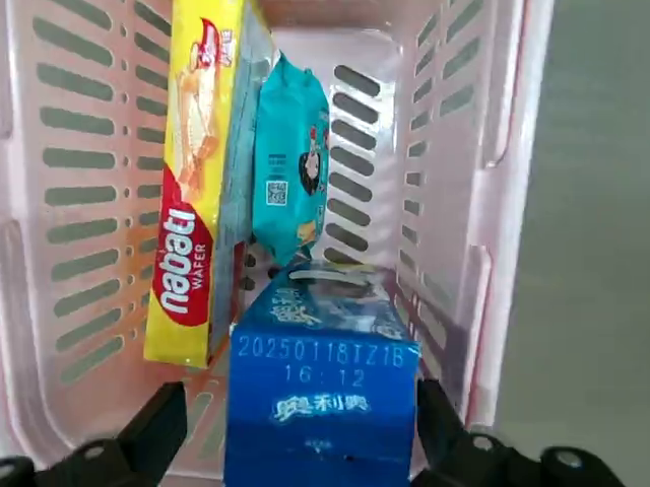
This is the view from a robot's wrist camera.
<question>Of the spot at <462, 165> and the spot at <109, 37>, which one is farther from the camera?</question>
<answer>the spot at <109, 37></answer>
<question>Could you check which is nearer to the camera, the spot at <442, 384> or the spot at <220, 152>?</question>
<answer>the spot at <442, 384></answer>
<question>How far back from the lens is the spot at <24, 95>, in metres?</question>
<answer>~0.150 meters</answer>
